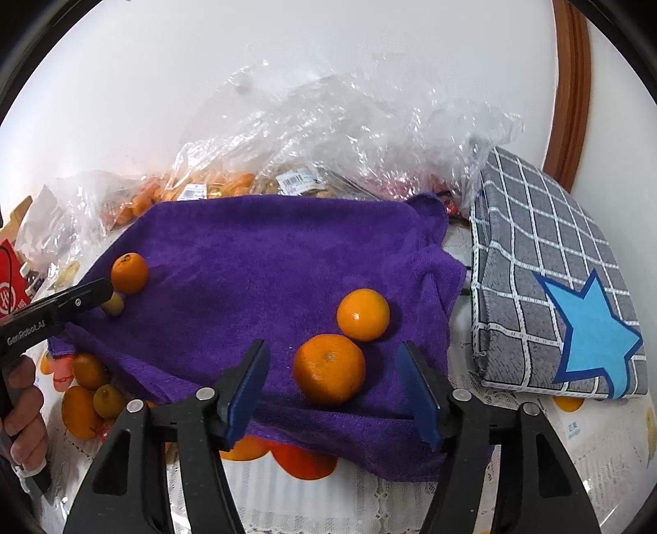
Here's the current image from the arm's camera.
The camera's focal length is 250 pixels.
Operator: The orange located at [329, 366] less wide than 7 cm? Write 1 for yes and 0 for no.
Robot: 1
